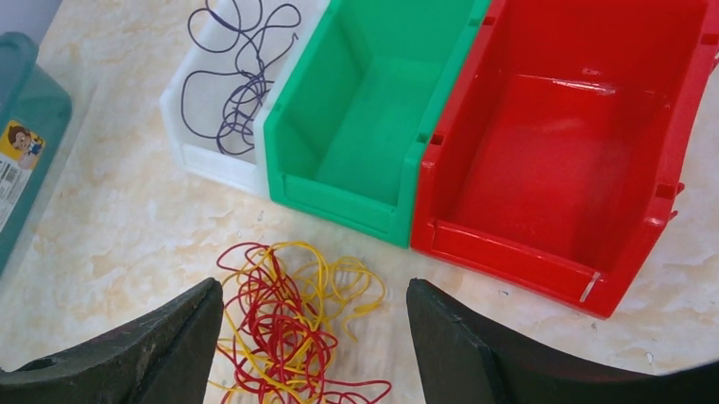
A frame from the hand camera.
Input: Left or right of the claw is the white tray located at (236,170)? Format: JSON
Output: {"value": "left"}
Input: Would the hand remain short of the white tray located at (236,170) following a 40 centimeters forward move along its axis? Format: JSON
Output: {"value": false}
